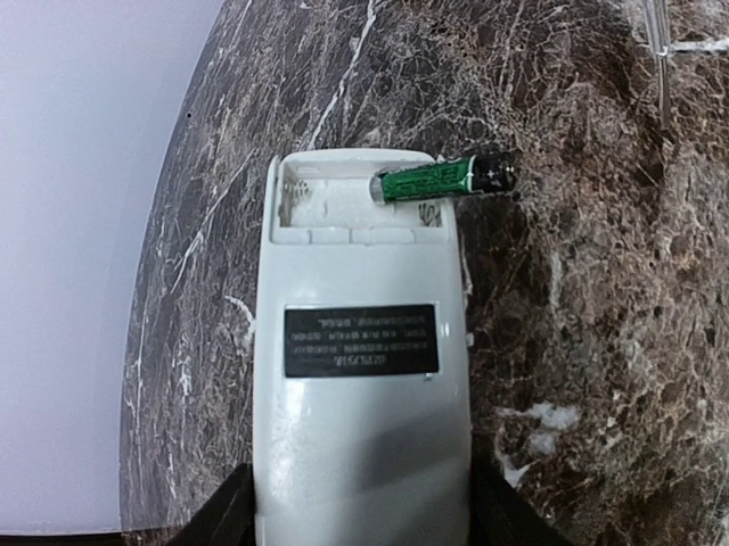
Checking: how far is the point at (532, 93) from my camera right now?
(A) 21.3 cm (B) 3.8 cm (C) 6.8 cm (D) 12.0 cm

D

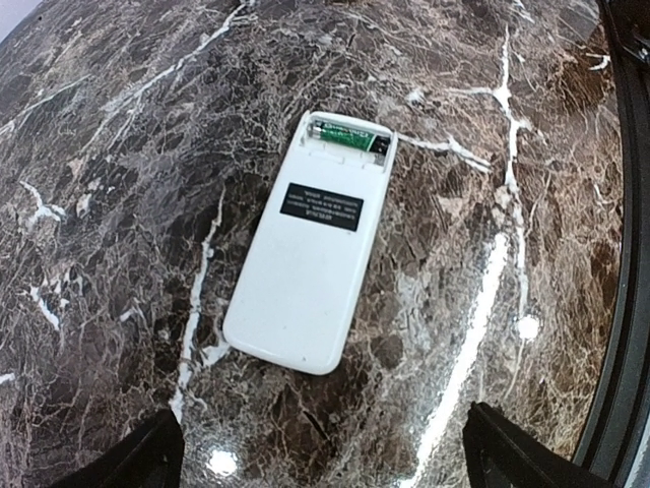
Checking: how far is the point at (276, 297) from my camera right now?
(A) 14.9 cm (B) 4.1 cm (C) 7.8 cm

A

